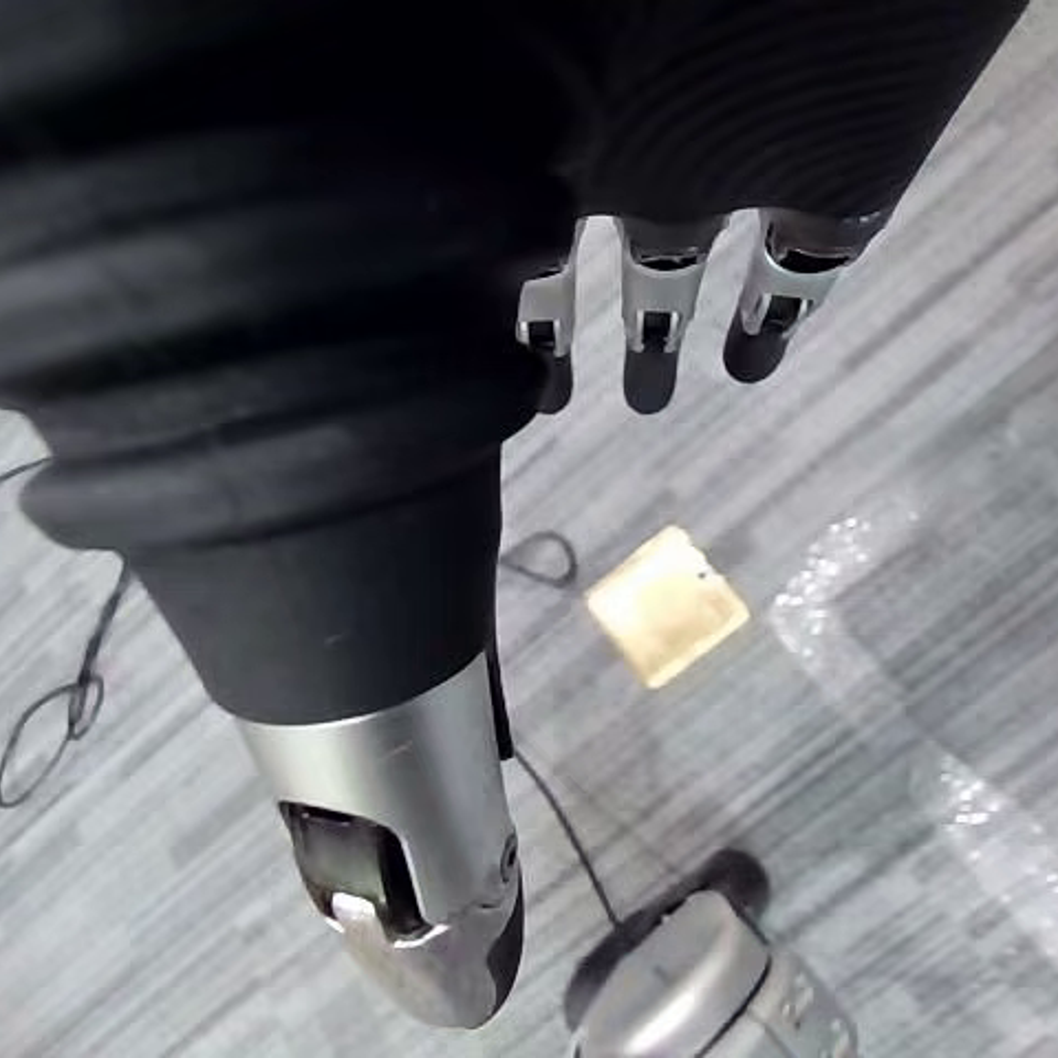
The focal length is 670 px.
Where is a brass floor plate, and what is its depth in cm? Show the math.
Position in the image: (671, 607)
Edge pixels: (614, 644), (714, 569)
Size in pixels = √((714 - 614)² + (644 - 569)²) = 125 px
Real size ≈ 11.4 cm
Distance = focal length · real size / size in pixels = 670 · 11.4 / 125 = 61.1 cm
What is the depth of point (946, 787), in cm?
51.7
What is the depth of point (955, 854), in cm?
50.6
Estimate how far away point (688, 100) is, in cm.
6.8
